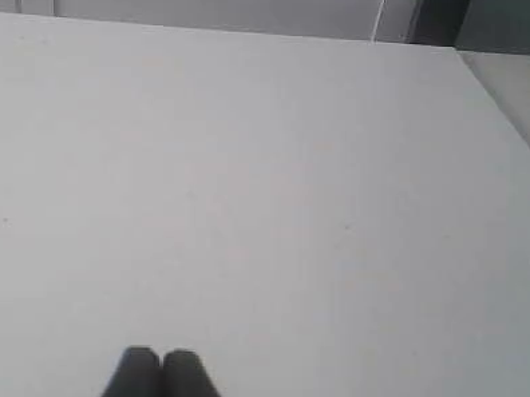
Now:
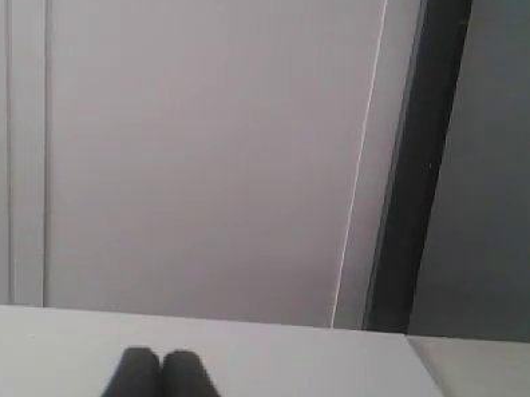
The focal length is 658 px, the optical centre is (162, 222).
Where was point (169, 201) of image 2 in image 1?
out of view
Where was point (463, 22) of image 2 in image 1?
out of view
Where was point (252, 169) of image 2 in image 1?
out of view
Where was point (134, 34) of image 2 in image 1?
out of view
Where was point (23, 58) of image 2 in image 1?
out of view
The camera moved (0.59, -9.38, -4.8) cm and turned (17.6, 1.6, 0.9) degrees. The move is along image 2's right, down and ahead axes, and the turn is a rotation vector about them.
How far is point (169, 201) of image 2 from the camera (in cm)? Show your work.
Same point in image 1: out of view, so can't triangulate
Depth ≈ 98.2 cm
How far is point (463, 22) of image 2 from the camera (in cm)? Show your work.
Same point in image 1: out of view, so can't triangulate
Depth ≈ 86.2 cm
